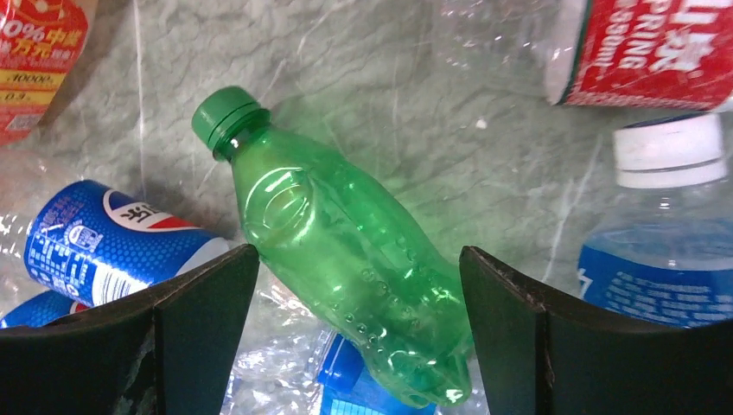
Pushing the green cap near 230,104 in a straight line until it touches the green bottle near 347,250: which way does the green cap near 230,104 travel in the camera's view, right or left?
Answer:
Right.
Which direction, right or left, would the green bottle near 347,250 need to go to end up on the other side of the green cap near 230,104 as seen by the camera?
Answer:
Left.
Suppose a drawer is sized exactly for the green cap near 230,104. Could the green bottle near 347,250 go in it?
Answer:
No.
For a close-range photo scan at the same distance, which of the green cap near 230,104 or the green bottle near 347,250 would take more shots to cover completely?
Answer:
The green bottle.
